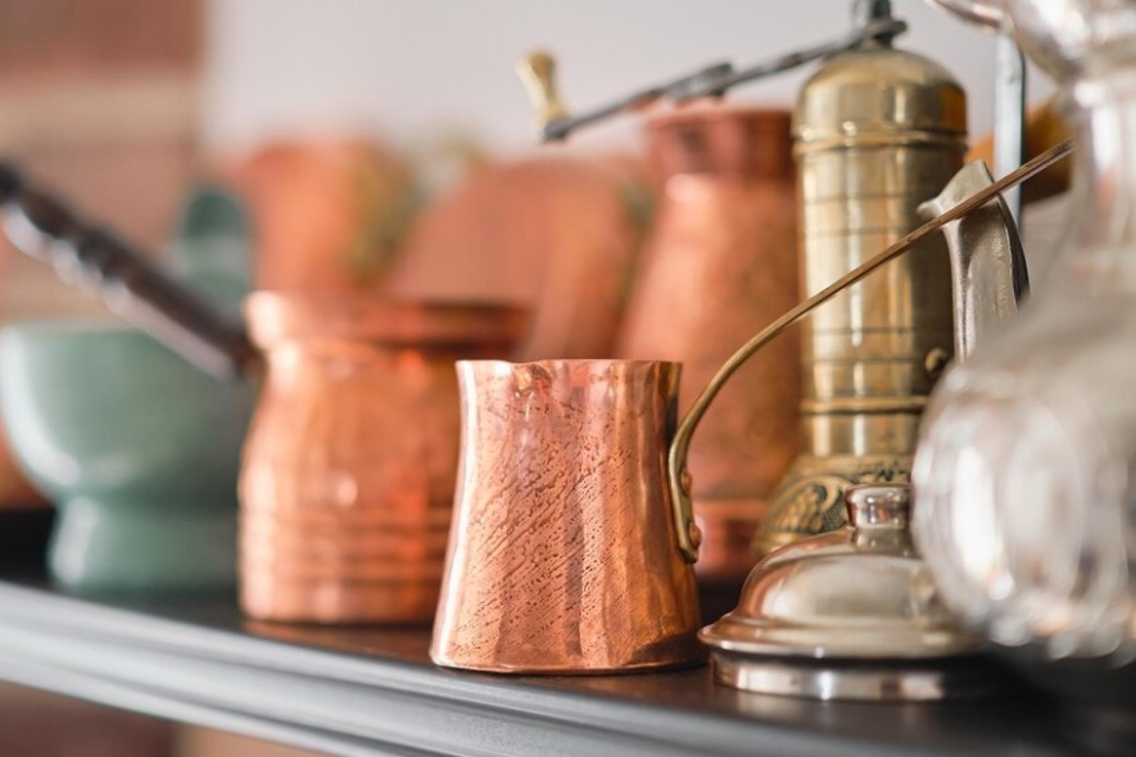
Operator: The copper mug at [355, 454] — depth?
Robot: 0.893 m
Operator: Tell me the distance from the viewpoint to the copper coffee pot handle at [795, 315].
Robot: 0.743 m
Operator: Depth estimate for the brass pepper grinder at [892, 311], please.
Robot: 0.793 m
Operator: I'd like the distance from the camera to the green ceramic mortar at [133, 429].
Robot: 1.020 m
Operator: Give me the depth of the hammered copper pot at [726, 304].
Robot: 0.883 m
Operator: The spot at [516, 397] and the spot at [461, 133]: which is further from the camera?
Robot: the spot at [461, 133]
Operator: The spot at [358, 28] nearer to the lens than the spot at [294, 606]?
Robot: nope
